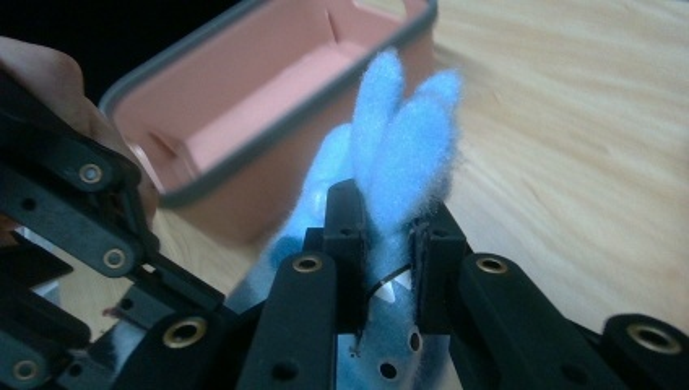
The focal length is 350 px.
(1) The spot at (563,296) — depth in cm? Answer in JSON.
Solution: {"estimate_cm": 20.6}
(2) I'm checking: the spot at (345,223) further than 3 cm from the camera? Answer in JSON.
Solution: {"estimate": true}
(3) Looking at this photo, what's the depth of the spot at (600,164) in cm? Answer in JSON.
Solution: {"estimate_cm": 24.7}
